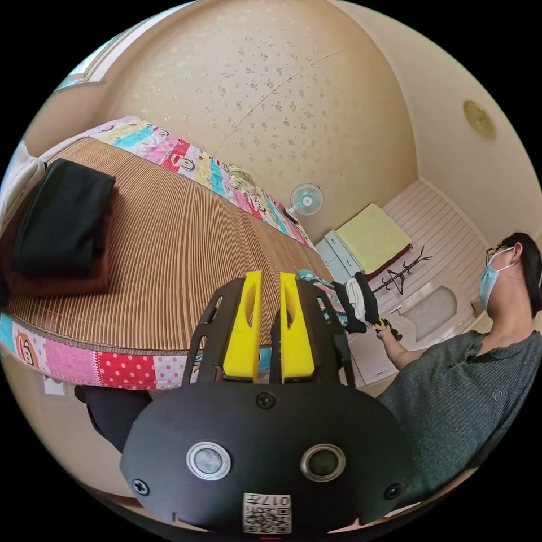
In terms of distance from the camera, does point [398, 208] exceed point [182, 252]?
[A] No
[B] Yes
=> B
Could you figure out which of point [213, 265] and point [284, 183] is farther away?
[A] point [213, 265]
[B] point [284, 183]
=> B
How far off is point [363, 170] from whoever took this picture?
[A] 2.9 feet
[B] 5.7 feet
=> B
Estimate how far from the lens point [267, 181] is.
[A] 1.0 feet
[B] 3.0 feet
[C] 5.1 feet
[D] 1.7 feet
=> C
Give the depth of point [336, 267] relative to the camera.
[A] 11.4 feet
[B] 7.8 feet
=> B
